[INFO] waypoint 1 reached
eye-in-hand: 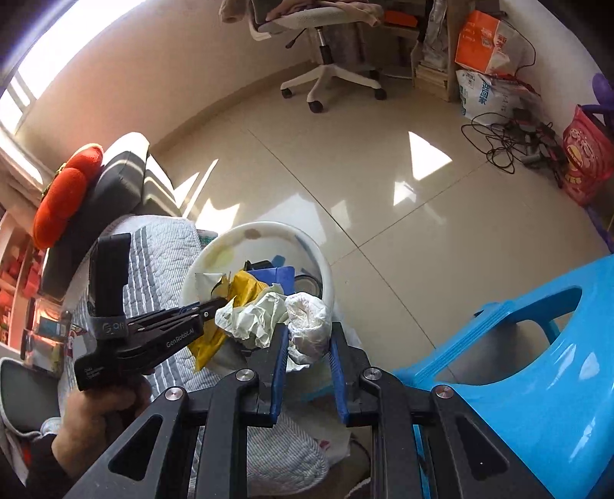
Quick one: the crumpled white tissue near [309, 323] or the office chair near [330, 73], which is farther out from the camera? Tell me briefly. The office chair, by depth.
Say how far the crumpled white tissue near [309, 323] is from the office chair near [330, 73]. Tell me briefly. About 1269mm apart.
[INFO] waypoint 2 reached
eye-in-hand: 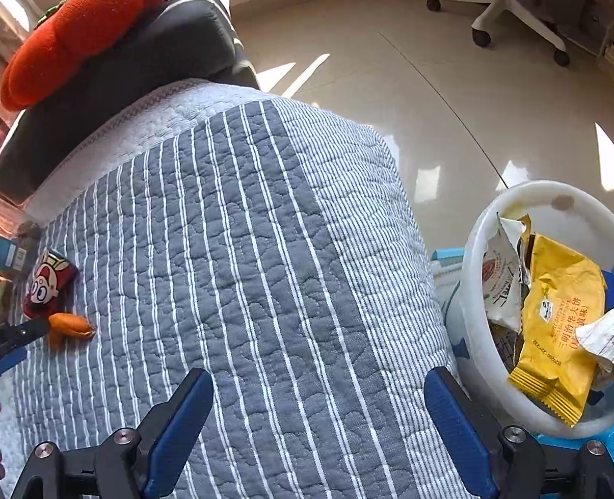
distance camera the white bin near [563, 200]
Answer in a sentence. That's 191mm.
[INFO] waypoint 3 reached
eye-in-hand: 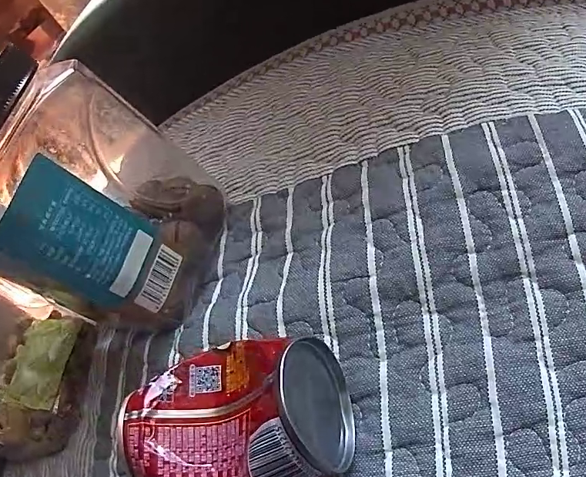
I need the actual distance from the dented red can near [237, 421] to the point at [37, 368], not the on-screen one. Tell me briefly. Best guess: 175mm.
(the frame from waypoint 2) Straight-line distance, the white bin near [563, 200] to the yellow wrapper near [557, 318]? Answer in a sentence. That's roughly 106mm.
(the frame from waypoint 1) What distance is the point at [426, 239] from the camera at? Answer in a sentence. I'd estimate 549mm.
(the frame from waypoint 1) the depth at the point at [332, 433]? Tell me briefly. 329mm from the camera.
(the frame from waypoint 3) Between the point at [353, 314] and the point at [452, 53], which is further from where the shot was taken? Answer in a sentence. It's the point at [452, 53].
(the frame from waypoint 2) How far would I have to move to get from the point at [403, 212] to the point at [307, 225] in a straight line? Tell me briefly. ~88mm
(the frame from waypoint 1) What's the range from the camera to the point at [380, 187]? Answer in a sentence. The depth is 652mm.
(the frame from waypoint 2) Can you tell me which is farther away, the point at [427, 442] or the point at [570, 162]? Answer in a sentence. The point at [570, 162], it's more distant.
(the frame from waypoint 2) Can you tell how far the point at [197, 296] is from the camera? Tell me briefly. 251mm.
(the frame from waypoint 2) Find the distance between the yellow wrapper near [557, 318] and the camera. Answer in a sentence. I'd estimate 148mm.
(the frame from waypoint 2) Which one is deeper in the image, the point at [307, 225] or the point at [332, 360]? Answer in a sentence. My answer is the point at [307, 225].
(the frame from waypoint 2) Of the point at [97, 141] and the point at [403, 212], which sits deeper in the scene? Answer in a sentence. The point at [97, 141] sits farther back.
